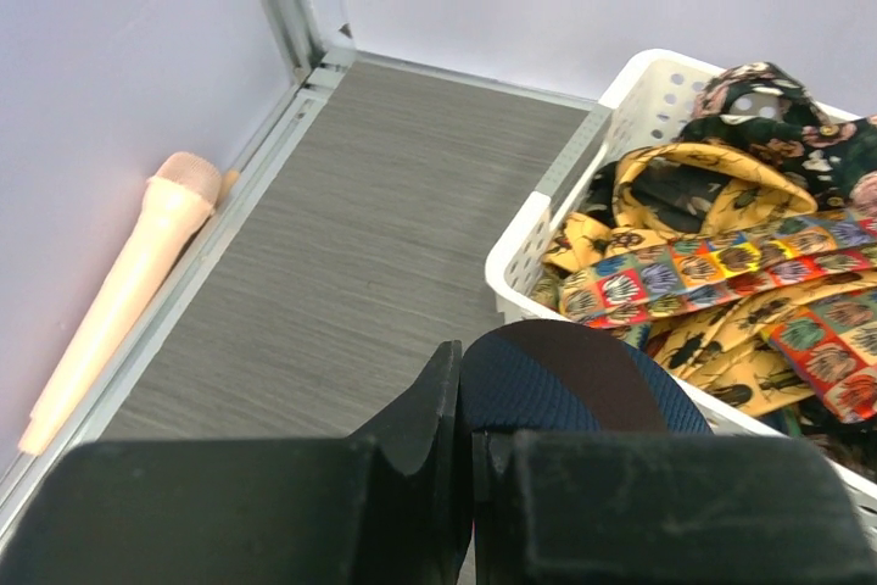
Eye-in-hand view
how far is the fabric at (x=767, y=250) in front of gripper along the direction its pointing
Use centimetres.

11.5 cm.

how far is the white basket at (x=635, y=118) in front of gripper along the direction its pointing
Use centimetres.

23.2 cm.

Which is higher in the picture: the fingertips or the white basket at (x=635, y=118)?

The white basket at (x=635, y=118).

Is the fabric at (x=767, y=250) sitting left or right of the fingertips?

Right.

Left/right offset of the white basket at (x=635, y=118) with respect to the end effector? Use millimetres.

Right: 113 mm.

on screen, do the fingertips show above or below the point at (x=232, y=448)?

Above.

